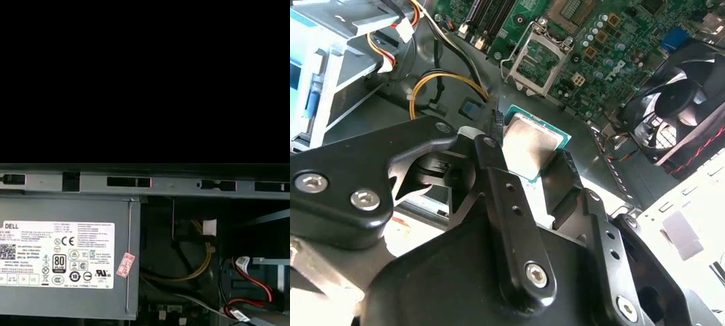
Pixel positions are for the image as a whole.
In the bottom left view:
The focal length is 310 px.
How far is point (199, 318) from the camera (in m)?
0.336
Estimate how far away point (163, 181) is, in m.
0.192
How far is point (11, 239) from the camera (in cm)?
20.2
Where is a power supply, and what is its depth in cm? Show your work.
Location: (44, 257)
Endpoints: (30, 315), (34, 195)
Span in pixels = sqrt((34 - 30)^2 + (315 - 195)^2) = 120 px
True span ≈ 7.8 cm
Distance = focal length * true span / span in pixels = 310 * 7.8 / 120 = 20.1 cm
